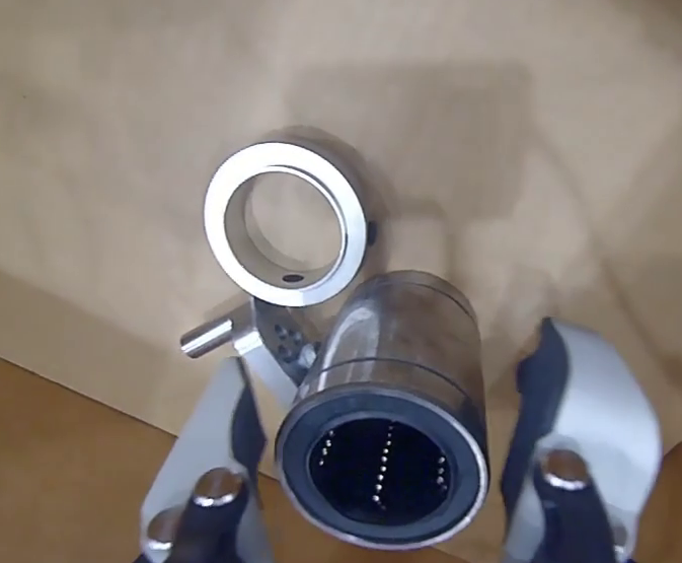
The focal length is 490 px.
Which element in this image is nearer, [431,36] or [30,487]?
[431,36]

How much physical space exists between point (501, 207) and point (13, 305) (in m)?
0.18

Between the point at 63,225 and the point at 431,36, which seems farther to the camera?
the point at 63,225

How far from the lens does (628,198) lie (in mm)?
136

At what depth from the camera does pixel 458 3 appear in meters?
0.13

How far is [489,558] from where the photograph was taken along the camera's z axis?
203 millimetres

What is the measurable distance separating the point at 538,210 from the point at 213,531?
121 millimetres

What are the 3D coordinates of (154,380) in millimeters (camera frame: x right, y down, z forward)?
(-74, 39, 196)

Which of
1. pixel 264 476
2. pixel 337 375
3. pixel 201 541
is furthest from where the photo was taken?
pixel 264 476

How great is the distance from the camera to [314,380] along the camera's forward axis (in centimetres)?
11.1

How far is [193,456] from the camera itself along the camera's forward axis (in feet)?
0.32

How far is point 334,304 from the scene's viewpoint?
0.17m

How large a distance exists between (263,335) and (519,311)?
8.5 centimetres

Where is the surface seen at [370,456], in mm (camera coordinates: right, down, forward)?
(6, 43, 116)

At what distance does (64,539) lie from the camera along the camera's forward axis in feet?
0.50

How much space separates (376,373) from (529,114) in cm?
8.6

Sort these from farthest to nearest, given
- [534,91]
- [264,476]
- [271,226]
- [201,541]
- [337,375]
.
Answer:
[264,476] > [271,226] > [534,91] > [337,375] > [201,541]

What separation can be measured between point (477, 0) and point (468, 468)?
0.379 ft

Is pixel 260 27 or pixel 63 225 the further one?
pixel 63 225

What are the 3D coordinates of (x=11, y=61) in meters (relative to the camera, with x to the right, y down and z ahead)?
(-0.096, -0.064, 0.158)

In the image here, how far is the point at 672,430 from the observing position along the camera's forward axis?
162 millimetres

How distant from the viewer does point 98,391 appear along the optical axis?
202mm

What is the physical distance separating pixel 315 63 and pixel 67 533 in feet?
0.54
